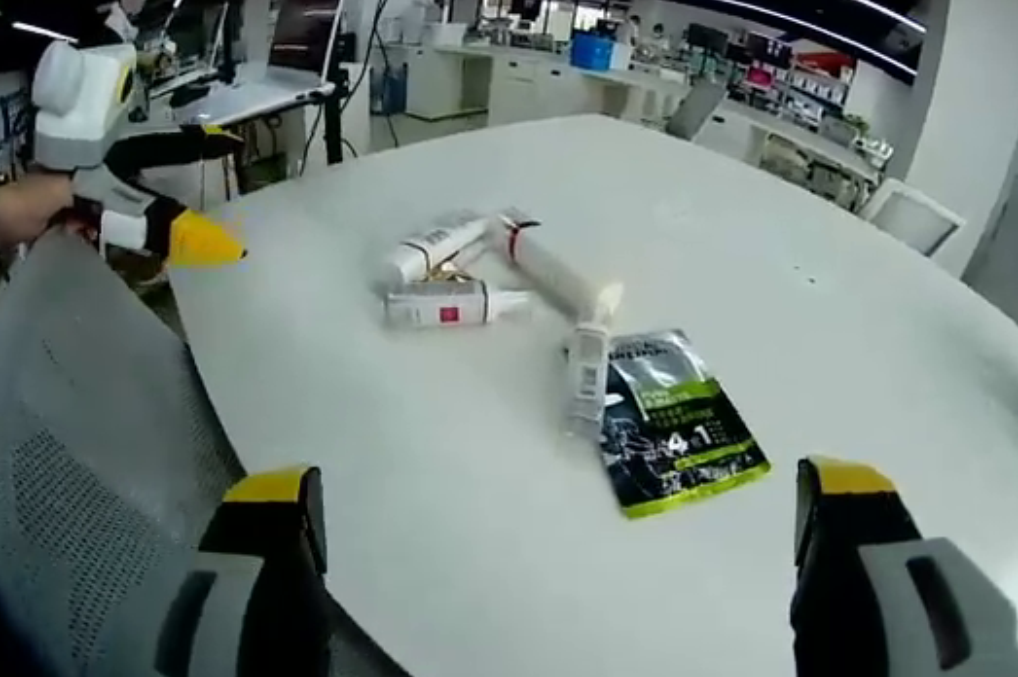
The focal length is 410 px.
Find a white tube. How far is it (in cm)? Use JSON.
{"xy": [423, 302], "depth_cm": 30.6}
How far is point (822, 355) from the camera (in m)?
0.364
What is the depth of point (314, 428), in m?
0.224
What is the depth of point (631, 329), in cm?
35.8
